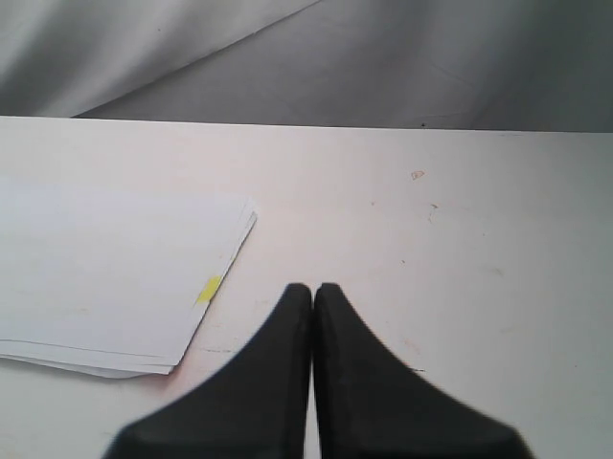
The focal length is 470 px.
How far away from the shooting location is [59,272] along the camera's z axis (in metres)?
0.407

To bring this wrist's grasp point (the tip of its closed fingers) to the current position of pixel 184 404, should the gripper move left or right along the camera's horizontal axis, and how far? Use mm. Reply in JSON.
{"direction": "left", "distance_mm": 18}

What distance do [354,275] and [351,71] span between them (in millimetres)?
589

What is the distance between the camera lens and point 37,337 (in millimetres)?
345

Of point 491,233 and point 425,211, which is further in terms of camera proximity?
point 425,211

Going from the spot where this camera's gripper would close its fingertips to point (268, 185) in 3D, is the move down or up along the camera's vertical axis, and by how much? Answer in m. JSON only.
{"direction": "up", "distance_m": 0.063}

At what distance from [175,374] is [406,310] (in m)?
0.174

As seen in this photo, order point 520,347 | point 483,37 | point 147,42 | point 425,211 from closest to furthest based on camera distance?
point 520,347
point 425,211
point 483,37
point 147,42

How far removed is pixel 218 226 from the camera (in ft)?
1.511

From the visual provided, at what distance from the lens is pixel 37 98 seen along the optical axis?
96.7 cm

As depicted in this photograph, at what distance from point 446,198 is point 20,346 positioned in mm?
402

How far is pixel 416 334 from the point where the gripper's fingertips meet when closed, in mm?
244

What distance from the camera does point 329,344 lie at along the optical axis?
0.086 meters

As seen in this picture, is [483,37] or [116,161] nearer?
[116,161]

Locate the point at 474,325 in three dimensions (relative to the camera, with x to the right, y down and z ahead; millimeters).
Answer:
(124, 85, 350)

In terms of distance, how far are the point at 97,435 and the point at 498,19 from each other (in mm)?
830

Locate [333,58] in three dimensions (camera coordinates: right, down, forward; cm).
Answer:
(5.2, -28.4, 88.2)

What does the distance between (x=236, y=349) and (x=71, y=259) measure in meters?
0.188

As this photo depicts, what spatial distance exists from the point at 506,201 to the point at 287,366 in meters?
0.467

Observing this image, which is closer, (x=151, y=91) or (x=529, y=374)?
(x=529, y=374)

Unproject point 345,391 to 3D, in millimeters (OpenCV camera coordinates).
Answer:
(6, 26, 69)

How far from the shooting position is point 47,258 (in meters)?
0.423

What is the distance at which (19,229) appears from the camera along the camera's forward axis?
46.2 centimetres

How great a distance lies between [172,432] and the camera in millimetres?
54

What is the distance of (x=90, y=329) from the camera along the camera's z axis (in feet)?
1.151

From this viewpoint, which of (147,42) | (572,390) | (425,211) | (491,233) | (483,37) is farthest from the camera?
(147,42)

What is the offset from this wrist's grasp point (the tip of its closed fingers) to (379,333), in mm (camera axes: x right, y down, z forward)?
(52, 56, 225)
